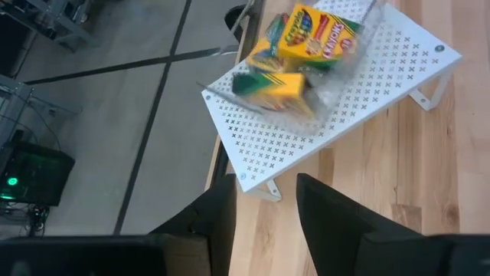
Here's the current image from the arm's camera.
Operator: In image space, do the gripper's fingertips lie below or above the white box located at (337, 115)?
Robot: The gripper's fingertips appear below the white box located at (337, 115) in the picture.
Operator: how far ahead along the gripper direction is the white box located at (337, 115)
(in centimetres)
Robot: Counting only the direction the gripper points, the white box located at (337, 115) is ahead of the jaw tips by 23.1 cm.
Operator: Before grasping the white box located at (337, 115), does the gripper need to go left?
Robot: no
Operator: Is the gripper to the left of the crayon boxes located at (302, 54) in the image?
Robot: yes
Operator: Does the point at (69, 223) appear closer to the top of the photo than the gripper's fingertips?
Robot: No.
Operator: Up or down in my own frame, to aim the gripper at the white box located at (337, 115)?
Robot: In the gripper's own frame, the vertical direction toward the white box located at (337, 115) is down.
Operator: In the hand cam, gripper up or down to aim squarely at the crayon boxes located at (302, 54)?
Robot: In the camera picture, the vertical way to aim at the crayon boxes located at (302, 54) is up.
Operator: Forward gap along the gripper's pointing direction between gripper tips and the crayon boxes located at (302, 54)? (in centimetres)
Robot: The remaining forward travel before the fingers are even with the crayon boxes located at (302, 54) is 25.1 cm.
